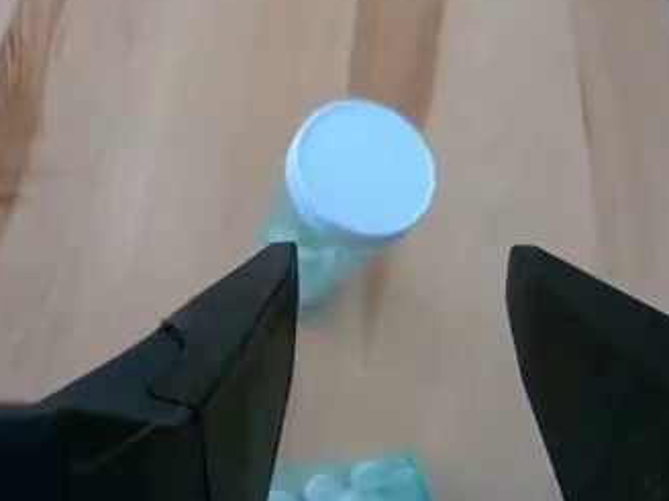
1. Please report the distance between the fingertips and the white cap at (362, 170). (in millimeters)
20 mm.
